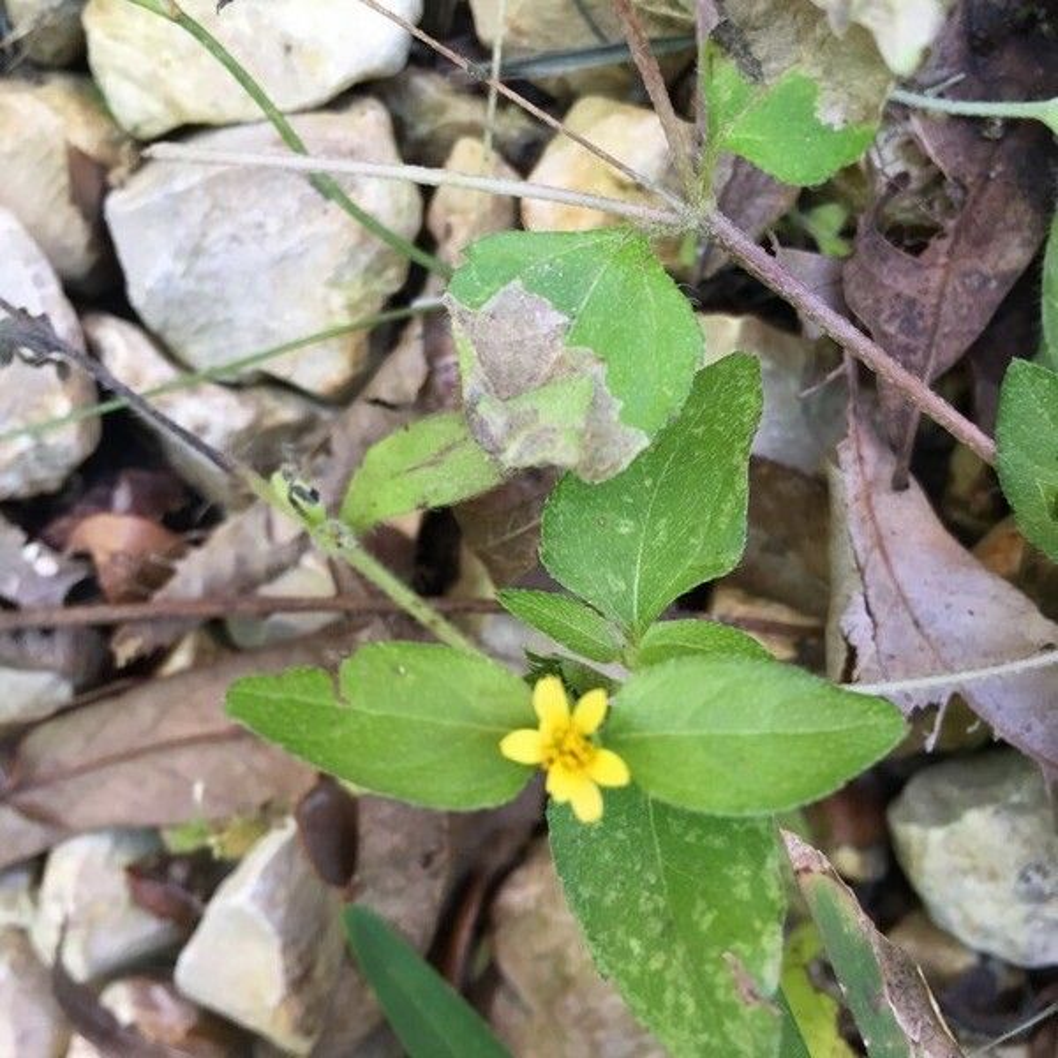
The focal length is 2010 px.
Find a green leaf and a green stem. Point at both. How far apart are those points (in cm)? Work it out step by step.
Green leaf: at (397, 723), depth ≈ 26.1 cm
Green stem: at (357, 558), depth ≈ 31.1 cm
Gap across the image ≈ 2.3 cm
Depth gap = 31.1 − 26.1 = 5.0 cm
Distance = √(gap across the image² + depth gap²) = √(2.3² + 5.0²) = 5.5 cm
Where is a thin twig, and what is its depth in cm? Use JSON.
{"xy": [415, 175], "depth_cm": 27.6}
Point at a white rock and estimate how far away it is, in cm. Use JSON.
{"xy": [265, 251], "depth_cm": 35.9}
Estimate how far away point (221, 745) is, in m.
0.368
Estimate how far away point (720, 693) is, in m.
0.256
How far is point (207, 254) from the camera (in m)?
0.360
